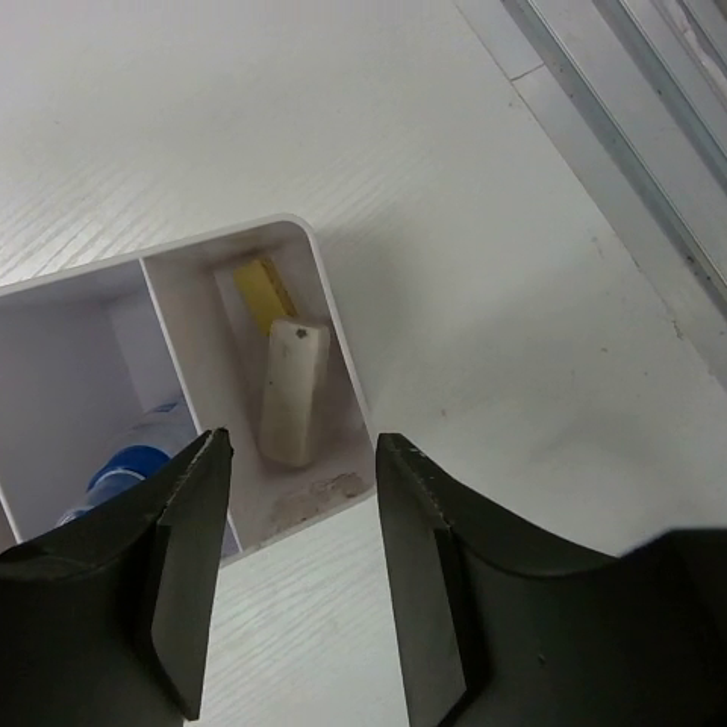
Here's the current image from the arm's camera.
Tell me whether the blue cap seen at <132, 467> sits left of the fingers. (Y/N) Y.
What's the depth of the blue cap seen at <132, 467> in this frame? 15.8 cm.
